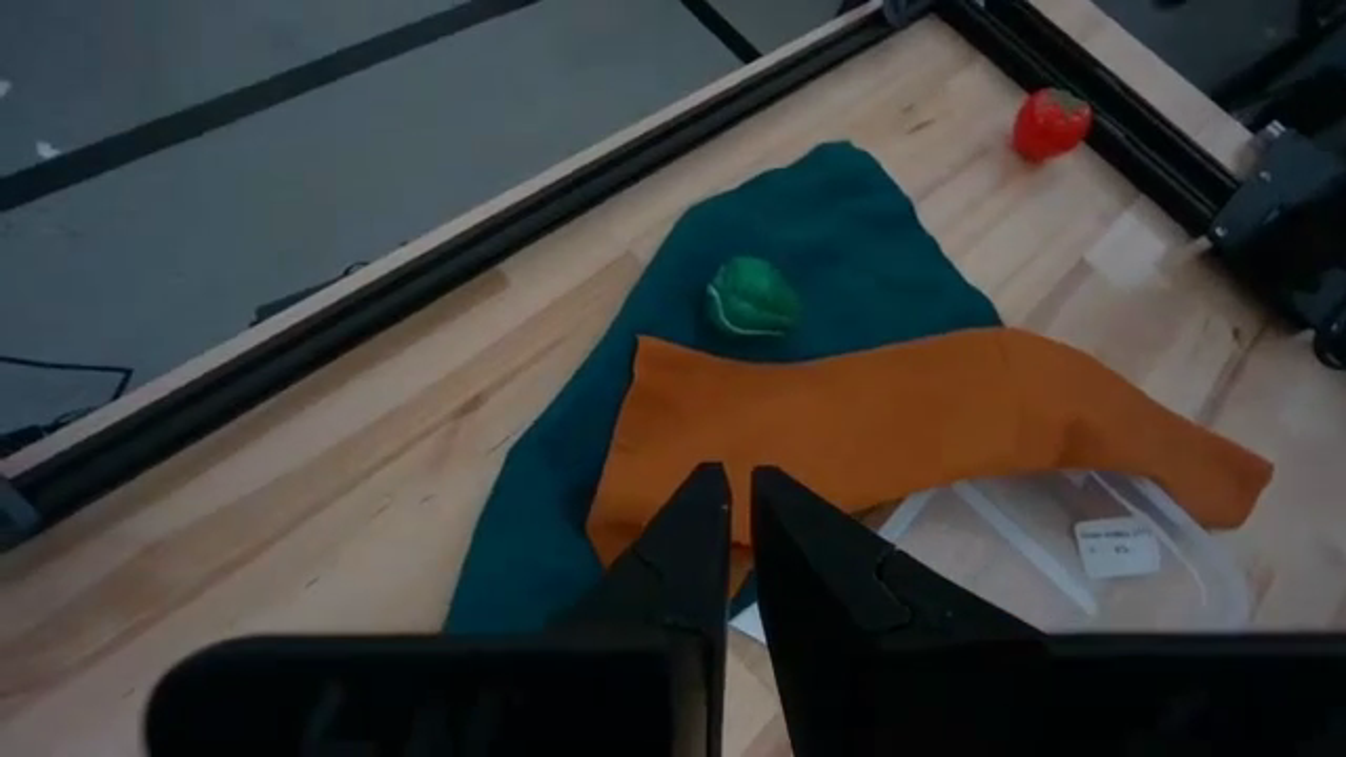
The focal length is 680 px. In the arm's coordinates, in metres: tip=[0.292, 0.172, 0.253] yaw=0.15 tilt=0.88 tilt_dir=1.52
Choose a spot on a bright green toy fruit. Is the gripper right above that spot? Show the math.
Bright green toy fruit: pixel (749, 295)
Going straight down, the gripper lands at: (575, 676)
Error right in the picture ≈ 0.082 m
Error up in the picture ≈ 0.205 m
Picture right, in the arm's axes = (cos(yaw), sin(yaw)) = (cos(0.15), sin(0.15)) = (0.989, 0.149)
Picture up, in the arm's axes = (-sin(yaw), cos(yaw)) = (-0.149, 0.989)
Move = error right × picture right + error up × picture up = 0.082 × (0.989, 0.149) + 0.205 × (-0.149, 0.989) = (0.051, 0.215) m
Goal = tip + move = (0.292, 0.172) + (0.051, 0.215) = (0.343, 0.387) m
Distance to move = √(0.051² + 0.215²) = 0.221 m
Lined up (within 0.02 m)? 0.221 ≥ 0.02, so no
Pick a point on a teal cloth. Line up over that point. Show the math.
Teal cloth: pixel (821, 217)
Going straight down, the gripper lands at: (575, 676)
Error right in the picture ≈ 0.149 m
Error up in the picture ≈ 0.302 m
Picture right, in the arm's axes = (cos(yaw), sin(yaw)) = (cos(0.15), sin(0.15)) = (0.989, 0.149)
Picture up, in the arm's axes = (-sin(yaw), cos(yaw)) = (-0.149, 0.989)
Move = error right × picture right + error up × picture up = 0.149 × (0.989, 0.149) + 0.302 × (-0.149, 0.989) = (0.102, 0.321) m
Goal = tip + move = (0.292, 0.172) + (0.102, 0.321) = (0.394, 0.493) m
Distance to move = √(0.102² + 0.321²) = 0.337 m
Lined up already (within 0.02 m)? 0.337 ≥ 0.02, so no
